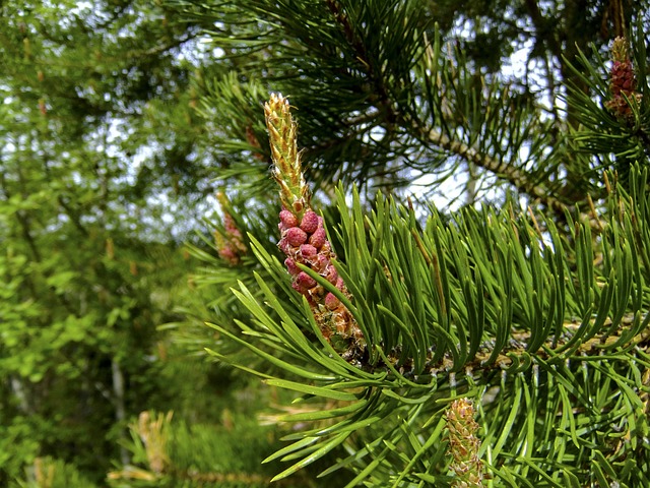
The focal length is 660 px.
How wide does the pine branch at pixel column 499, row 170 measure (m)? 0.007 m.
What's your best estimate of how long the immature cone at pixel column 307, row 234 is (m)? 0.071 m.
Which is closest to the camera between the immature cone at pixel column 307, row 234 and the pine branch at pixel column 499, row 170? The immature cone.
What's the length of the vector from the immature cone at pixel column 307, row 234 to the pine branch at pixel column 499, row 170 (m)? 0.179 m.
